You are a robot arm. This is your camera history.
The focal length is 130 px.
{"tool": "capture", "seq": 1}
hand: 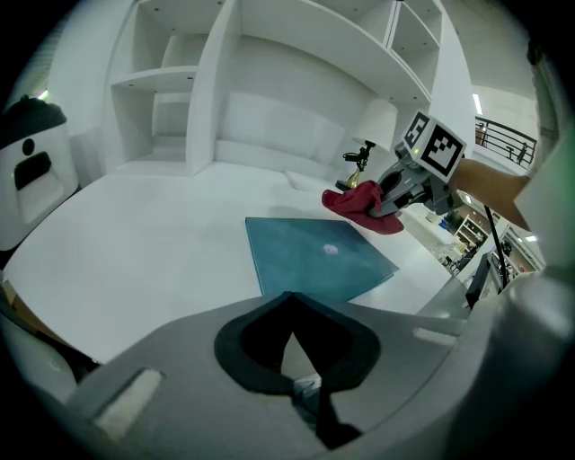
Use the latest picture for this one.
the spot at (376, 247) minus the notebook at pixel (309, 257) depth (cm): 8.0
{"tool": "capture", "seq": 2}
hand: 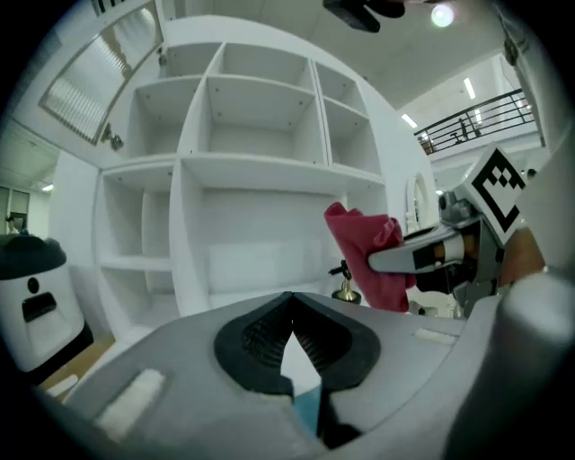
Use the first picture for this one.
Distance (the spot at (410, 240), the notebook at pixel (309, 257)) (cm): 41.5
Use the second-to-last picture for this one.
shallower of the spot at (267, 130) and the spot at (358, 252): spot at (358, 252)
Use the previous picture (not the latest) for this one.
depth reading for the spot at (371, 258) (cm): 19.2
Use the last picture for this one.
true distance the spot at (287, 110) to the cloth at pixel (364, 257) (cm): 60.6
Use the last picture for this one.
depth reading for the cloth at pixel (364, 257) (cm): 15.0
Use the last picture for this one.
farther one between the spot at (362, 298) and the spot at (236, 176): spot at (362, 298)
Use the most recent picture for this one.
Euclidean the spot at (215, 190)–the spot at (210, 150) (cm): 17.9
